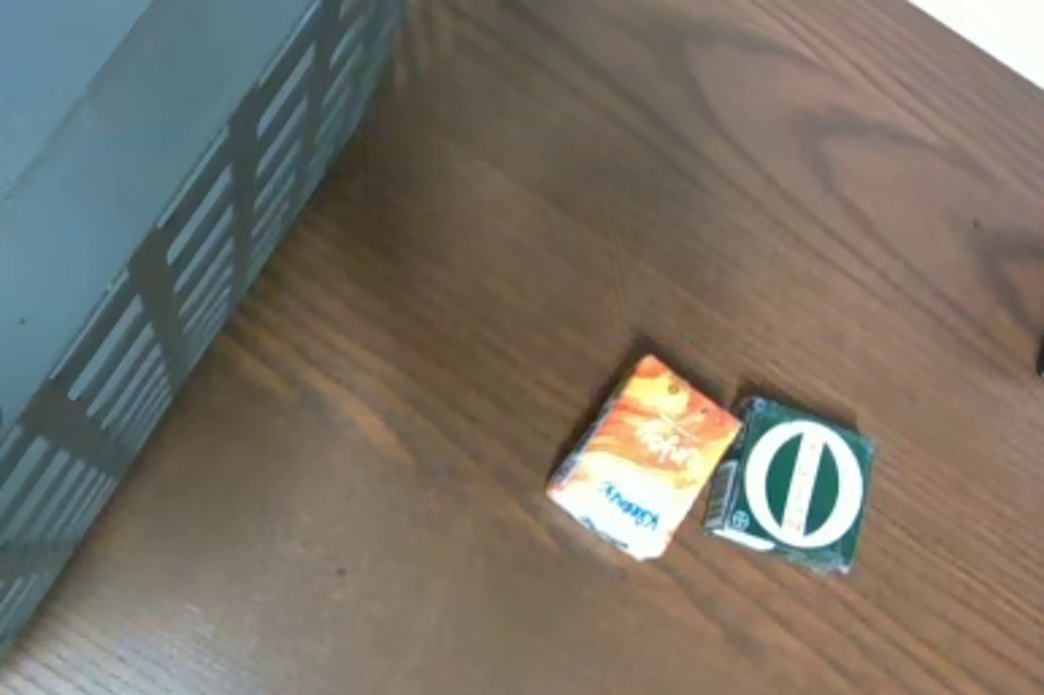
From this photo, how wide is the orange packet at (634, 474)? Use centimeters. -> About 5.3 cm.
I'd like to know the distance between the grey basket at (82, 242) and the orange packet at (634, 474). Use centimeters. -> About 25.1 cm.
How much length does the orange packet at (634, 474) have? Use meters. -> About 0.074 m.
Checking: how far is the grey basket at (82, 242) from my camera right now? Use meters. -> About 0.175 m.
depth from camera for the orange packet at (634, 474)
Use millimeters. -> About 369 mm.
